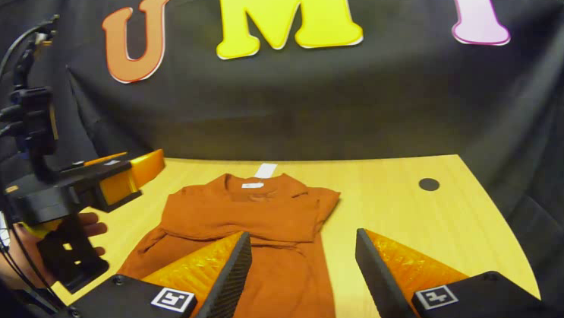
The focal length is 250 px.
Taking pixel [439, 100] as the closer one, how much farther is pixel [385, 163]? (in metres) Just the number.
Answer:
0.139
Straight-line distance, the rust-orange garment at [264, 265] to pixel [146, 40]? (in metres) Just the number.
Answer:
0.722
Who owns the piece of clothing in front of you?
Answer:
I can't tell from the photo who owns it.
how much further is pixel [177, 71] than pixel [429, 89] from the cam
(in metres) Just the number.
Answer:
0.107
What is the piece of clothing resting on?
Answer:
A light wooden table
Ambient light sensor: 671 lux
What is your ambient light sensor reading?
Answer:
671 lux
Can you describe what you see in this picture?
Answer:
A rust-orange garment lies partly folded on a light wooden table, with my gripper's fingers in front, another handheld gripper at the left, and large colourful letters on a dark cloth backdrop.
